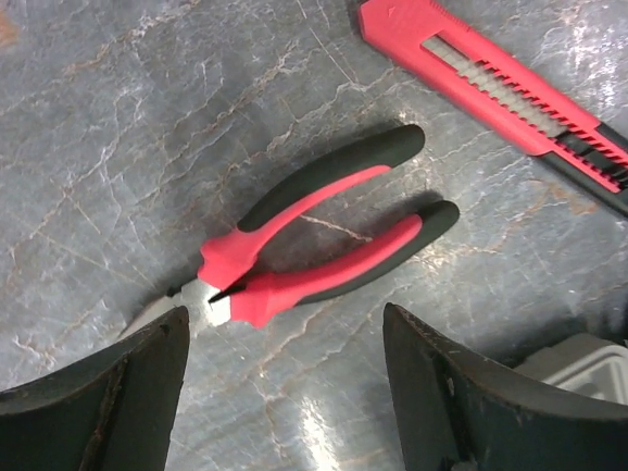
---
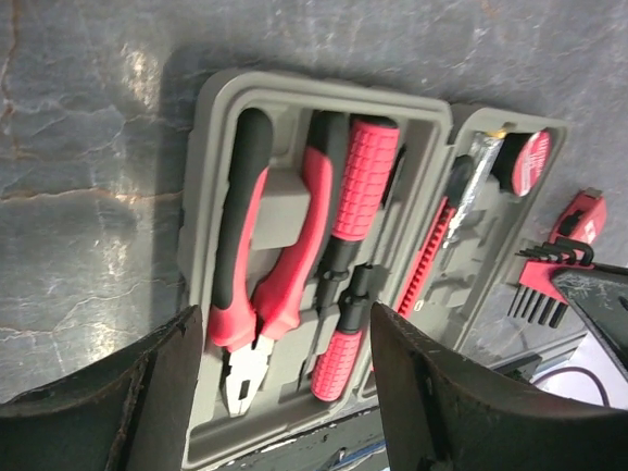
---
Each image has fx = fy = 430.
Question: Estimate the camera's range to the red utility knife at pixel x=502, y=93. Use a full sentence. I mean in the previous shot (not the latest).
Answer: Along the camera's viewing axis, the red utility knife at pixel x=502, y=93 is 6.6 inches out.

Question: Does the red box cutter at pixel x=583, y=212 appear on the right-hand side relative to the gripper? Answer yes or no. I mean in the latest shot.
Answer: yes

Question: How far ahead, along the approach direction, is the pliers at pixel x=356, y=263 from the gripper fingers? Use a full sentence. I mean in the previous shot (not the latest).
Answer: The along-axis distance from the fingertips to the pliers at pixel x=356, y=263 works out to 1.4 inches.

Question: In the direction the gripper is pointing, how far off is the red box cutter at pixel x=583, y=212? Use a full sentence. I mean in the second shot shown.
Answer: The approach-axis offset between the TCP and the red box cutter at pixel x=583, y=212 is 8.1 inches.

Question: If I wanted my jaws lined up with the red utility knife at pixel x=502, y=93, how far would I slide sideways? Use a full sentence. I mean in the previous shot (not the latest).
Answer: Compared with the fingertips, the red utility knife at pixel x=502, y=93 sits off to the side by 3.4 inches right.

